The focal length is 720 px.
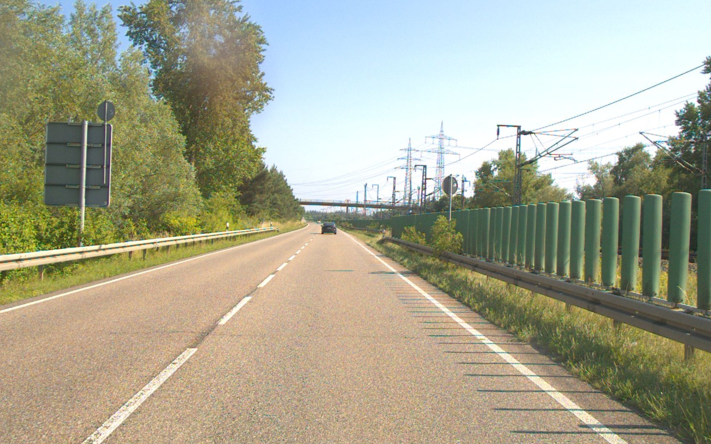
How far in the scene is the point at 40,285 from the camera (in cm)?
1549

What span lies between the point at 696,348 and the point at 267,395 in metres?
4.67

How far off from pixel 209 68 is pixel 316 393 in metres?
56.0

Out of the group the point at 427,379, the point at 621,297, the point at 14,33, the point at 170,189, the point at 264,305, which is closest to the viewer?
the point at 427,379

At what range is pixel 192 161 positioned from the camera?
215 feet

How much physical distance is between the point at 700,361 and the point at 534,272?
5.21m

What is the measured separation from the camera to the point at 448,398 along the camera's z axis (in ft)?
21.0

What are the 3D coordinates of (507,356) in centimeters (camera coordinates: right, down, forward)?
(178, 150, 849)

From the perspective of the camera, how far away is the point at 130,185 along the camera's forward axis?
39564 millimetres

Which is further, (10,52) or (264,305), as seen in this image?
(10,52)

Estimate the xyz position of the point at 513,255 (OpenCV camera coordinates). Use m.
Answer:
(3.38, 0.67, 15.50)

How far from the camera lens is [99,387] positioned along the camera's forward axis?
259 inches

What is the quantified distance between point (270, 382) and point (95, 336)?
3.69 meters

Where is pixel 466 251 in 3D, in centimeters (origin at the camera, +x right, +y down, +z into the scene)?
(320, 81, 2081)

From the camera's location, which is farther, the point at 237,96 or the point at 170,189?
the point at 237,96

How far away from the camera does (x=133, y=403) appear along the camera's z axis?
602 centimetres

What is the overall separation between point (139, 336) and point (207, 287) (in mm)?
7231

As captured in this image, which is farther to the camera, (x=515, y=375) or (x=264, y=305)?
(x=264, y=305)

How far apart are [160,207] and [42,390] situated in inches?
1807

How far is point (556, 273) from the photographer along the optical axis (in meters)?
12.5

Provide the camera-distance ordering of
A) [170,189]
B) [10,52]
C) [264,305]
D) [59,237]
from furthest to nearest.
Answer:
[170,189] > [59,237] > [10,52] > [264,305]

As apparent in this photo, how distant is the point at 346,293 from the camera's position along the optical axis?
15.5m

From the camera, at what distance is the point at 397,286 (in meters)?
17.5
